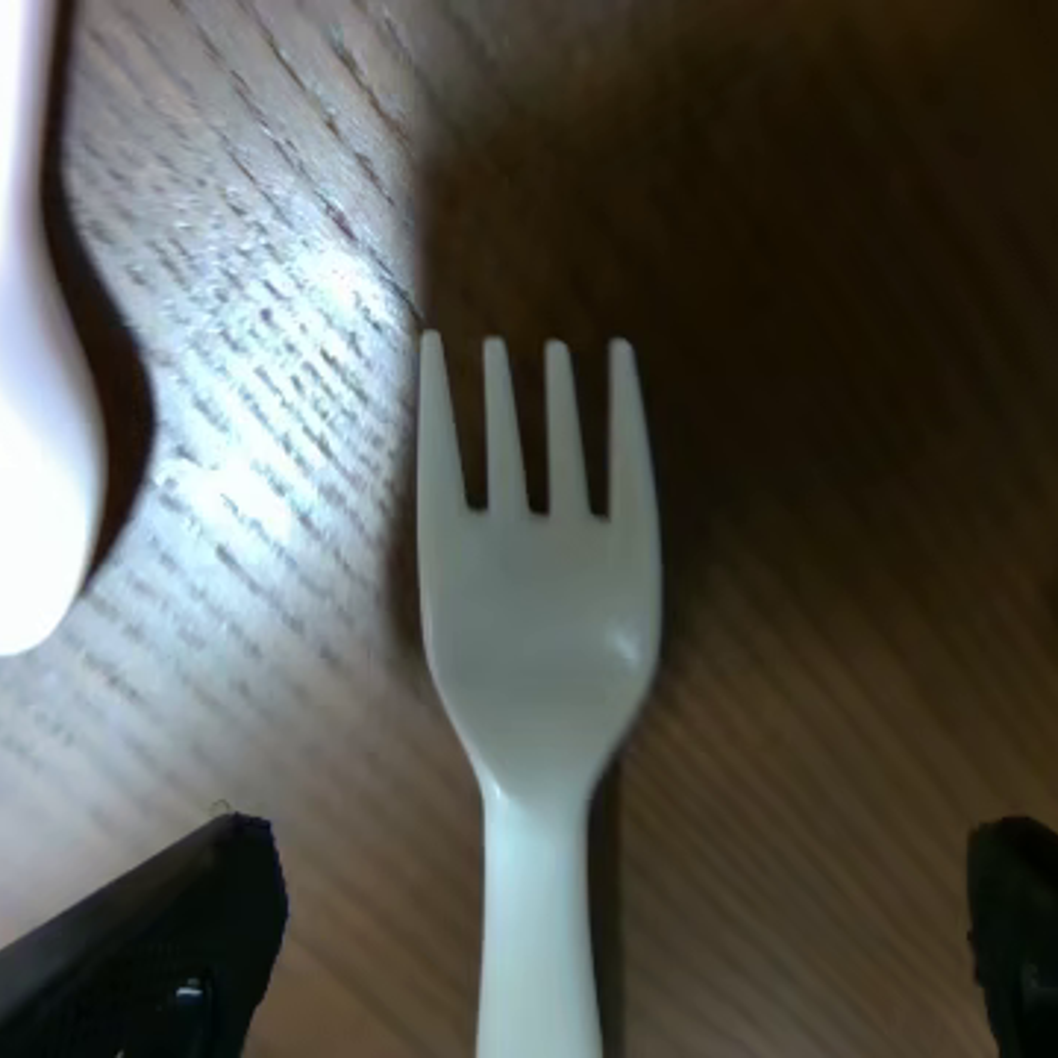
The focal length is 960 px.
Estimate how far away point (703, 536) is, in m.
0.10
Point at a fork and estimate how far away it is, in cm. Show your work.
Pixel: (539, 583)
Edge pixels: (442, 695), (642, 695)
Apparent size = 642 − 442 = 200 px
Physical size ≈ 2.3 cm
Distance = focal length × physical size / apparent size = 960 × 2.3 / 200 = 11.0 cm
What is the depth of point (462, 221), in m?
0.09
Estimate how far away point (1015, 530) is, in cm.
10.2
